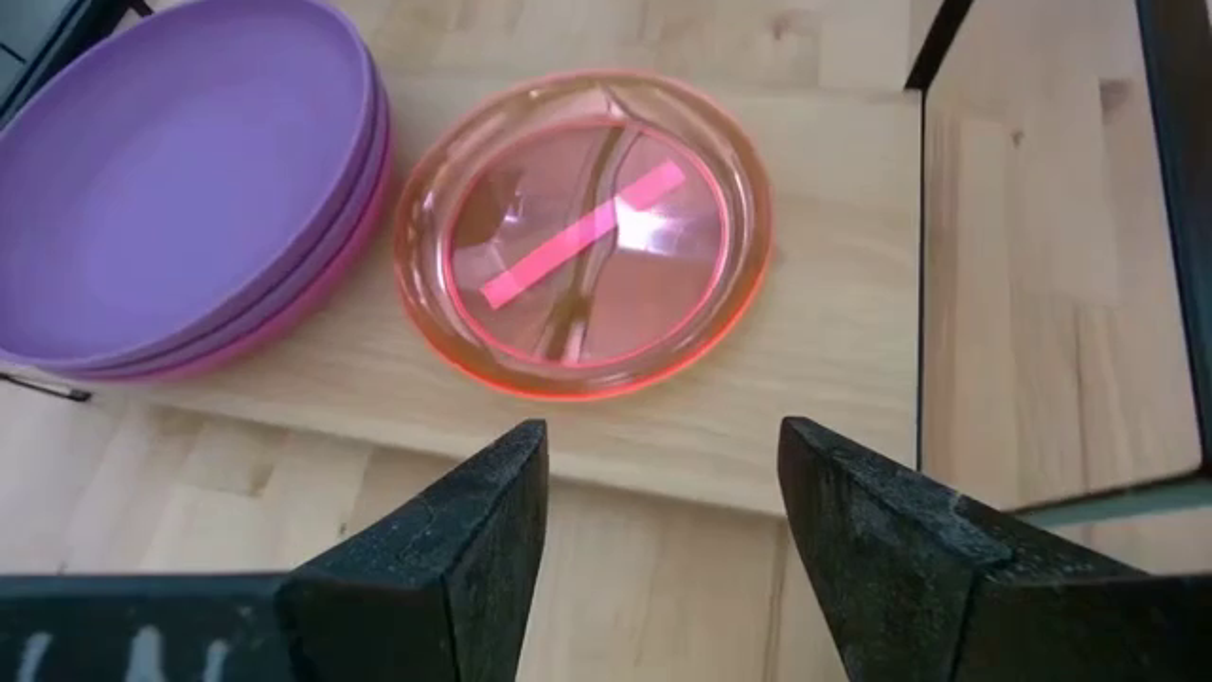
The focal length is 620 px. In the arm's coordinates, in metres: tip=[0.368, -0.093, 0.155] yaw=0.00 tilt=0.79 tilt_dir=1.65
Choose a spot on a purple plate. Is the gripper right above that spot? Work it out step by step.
Purple plate: pixel (186, 144)
Spot straight below the gripper: (668, 557)
Error right in the picture ~ -0.232 m
Error up in the picture ~ 0.192 m
Picture right, in the arm's axes = (cos(yaw), sin(yaw)) = (cos(0.00), sin(0.00)) = (1.000, 0.000)
Picture up, in the arm's axes = (-sin(yaw), cos(yaw)) = (0.000, 1.000)
Move = error right * picture right + error up * picture up = -0.232 * (1.000, 0.000) + 0.192 * (0.000, 1.000) = (-0.232, 0.192) m
Target = tip + move = (0.368, -0.093) + (-0.232, 0.192) = (0.136, 0.099) m
Distance to move = sqrt((-0.232)**2 + 0.192**2) = 0.301 m
Lined up (within 0.02 m)? 0.301 >= 0.02, so no
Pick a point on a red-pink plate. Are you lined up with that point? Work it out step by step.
Red-pink plate: pixel (582, 218)
Spot straight below the gripper: (668, 557)
Error right in the picture ~ -0.032 m
Error up in the picture ~ 0.135 m
Picture right, in the arm's axes = (cos(yaw), sin(yaw)) = (cos(0.00), sin(0.00)) = (1.000, 0.000)
Picture up, in the arm's axes = (-sin(yaw), cos(yaw)) = (0.000, 1.000)
Move = error right * picture right + error up * picture up = -0.032 * (1.000, 0.000) + 0.135 * (0.000, 1.000) = (-0.032, 0.135) m
Target = tip + move = (0.368, -0.093) + (-0.032, 0.135) = (0.336, 0.042) m
Distance to move = sqrt((-0.032)**2 + 0.135**2) = 0.139 m
Lined up (within 0.02 m)? 0.139 >= 0.02, so no
